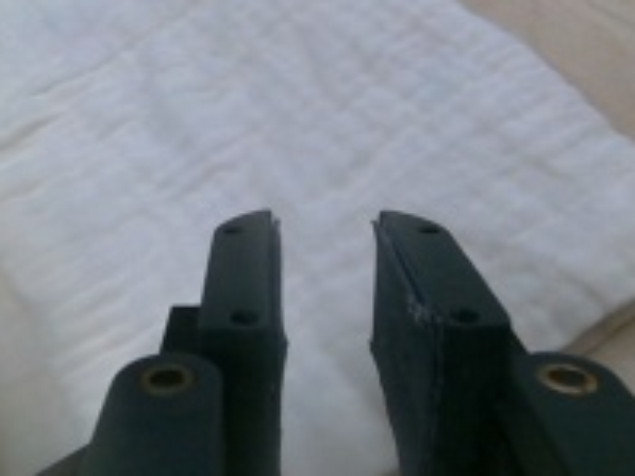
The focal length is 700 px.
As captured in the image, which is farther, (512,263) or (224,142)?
(224,142)

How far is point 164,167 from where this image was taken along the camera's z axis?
0.179 metres

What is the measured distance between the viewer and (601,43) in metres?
0.175

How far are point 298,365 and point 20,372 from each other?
2.65 inches

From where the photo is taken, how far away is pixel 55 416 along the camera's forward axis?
0.147 metres

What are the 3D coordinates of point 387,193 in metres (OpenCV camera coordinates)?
(0.016, -0.010, 0.161)

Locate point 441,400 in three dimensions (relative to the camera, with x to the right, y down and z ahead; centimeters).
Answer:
(1.3, 1.7, 7.4)

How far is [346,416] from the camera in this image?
0.133 metres

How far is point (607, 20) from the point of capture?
0.178 meters

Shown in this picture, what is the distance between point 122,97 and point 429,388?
0.151 m

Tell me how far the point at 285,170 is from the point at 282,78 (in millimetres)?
33

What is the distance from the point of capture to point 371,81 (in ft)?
0.599

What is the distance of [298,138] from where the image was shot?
0.577 ft

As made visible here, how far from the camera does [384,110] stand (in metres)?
0.176

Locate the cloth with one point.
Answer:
(228,84)

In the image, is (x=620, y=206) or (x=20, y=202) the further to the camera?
(x=20, y=202)

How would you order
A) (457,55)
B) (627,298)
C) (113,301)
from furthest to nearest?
(457,55) → (113,301) → (627,298)

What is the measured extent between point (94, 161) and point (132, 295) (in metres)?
0.047
